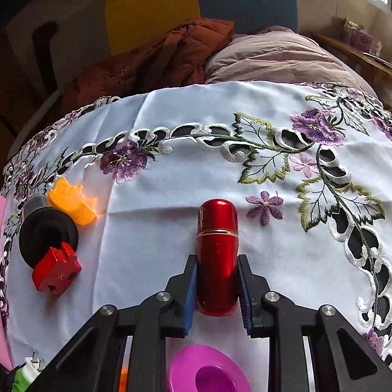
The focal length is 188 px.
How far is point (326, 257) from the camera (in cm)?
11.6
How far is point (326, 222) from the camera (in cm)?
12.7
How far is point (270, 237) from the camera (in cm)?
12.6
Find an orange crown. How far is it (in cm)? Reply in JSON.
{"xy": [72, 200], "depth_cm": 12.4}
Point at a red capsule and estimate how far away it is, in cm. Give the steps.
Pixel: (217, 252)
Edge pixels: (196, 257), (237, 258)
Size in the image = √((237 − 196)² + (258 − 257)²) = 41 px
True size ≈ 2.4 cm
Distance = focal length × true size / size in the image = 188 × 2.4 / 41 = 11.0 cm
